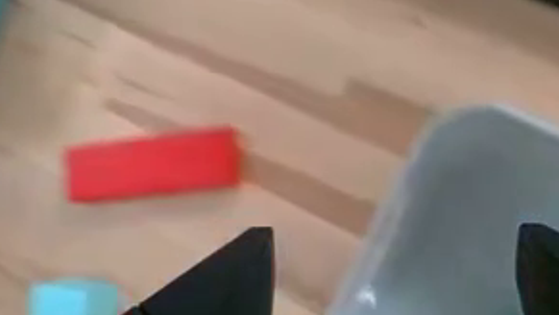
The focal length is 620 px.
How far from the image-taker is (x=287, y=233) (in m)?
0.318

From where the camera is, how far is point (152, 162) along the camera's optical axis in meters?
0.327

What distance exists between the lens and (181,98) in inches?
13.45

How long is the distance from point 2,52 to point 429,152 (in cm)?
26.4

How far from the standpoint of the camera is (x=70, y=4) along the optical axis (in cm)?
36.6

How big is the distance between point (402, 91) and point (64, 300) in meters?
0.195

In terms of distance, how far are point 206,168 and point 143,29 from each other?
0.092 meters

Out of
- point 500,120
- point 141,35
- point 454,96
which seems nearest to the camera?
point 500,120

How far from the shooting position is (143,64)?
350 millimetres

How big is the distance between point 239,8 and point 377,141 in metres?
0.104

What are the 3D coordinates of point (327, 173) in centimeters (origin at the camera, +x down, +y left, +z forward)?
(0.8, -2.5, 31.5)

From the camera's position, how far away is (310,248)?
31.4 centimetres

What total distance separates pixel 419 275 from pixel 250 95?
12.6 centimetres

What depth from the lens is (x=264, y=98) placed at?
1.077ft

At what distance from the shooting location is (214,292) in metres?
0.080

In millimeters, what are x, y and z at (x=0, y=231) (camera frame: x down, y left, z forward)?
(41, 154, 366)

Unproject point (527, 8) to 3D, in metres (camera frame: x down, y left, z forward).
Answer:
(-0.073, -0.122, 0.293)

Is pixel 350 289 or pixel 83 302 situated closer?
pixel 350 289

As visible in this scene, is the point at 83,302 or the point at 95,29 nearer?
the point at 83,302

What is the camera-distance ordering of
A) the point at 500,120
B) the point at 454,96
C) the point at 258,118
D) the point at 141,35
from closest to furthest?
the point at 500,120 → the point at 454,96 → the point at 258,118 → the point at 141,35

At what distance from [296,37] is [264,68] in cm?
2.4

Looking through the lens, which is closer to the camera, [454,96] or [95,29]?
[454,96]

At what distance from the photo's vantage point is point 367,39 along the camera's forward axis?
0.315m
